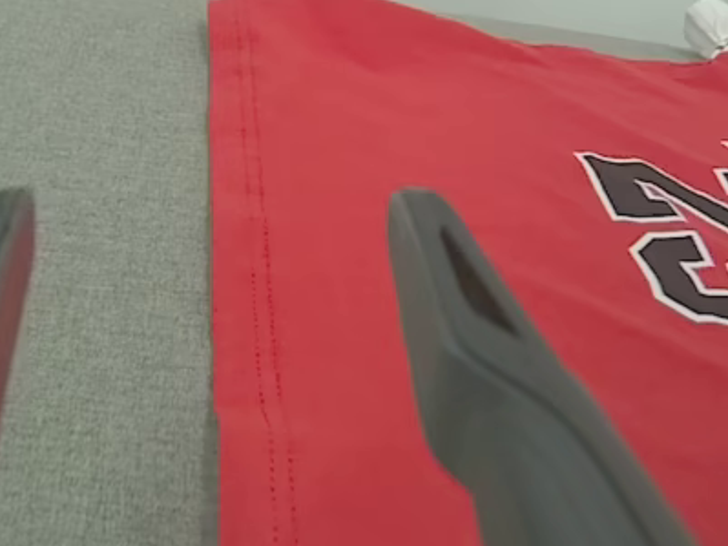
What is the depth value of the surface at (584, 251)? Give it in inches. Just the number.

12.0

How far away from the viewer does the surface at (509, 360) sit? Give it in inches. Just the number.

3.3

what depth is the surface at (663, 265) at
Give it in inches. Just the number.

12.2

I'd like the distance from the camera to the surface at (170, 263). Give it in inches. Just the number.

10.2

